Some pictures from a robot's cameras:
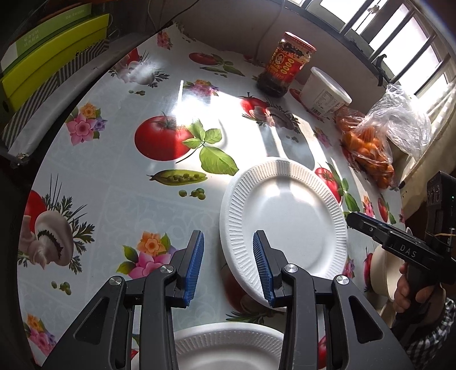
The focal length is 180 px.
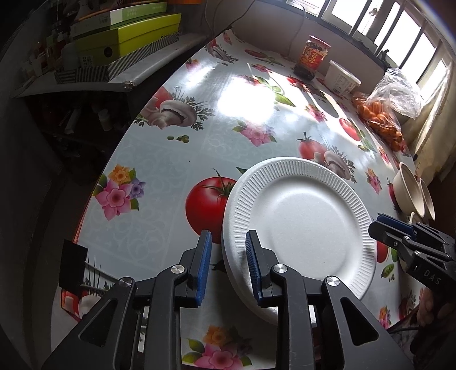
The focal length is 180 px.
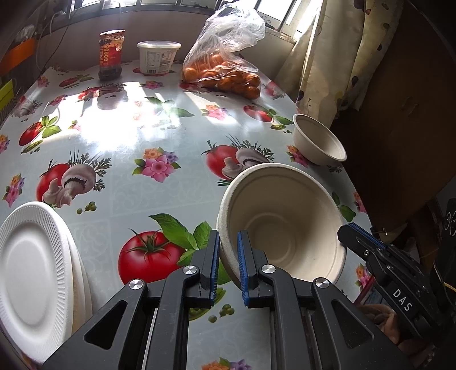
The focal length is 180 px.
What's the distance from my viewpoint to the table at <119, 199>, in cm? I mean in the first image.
roughly 13.9 cm
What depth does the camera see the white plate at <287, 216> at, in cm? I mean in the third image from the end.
roughly 19.1 cm
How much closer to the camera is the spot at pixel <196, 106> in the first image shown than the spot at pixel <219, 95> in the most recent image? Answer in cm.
14.5 cm
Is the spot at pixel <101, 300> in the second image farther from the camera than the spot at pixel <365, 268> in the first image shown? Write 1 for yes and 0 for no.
0
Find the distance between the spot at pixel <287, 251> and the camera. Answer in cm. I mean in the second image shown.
roughly 14.0 cm
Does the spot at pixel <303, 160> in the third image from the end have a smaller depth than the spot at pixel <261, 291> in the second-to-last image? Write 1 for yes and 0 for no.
0
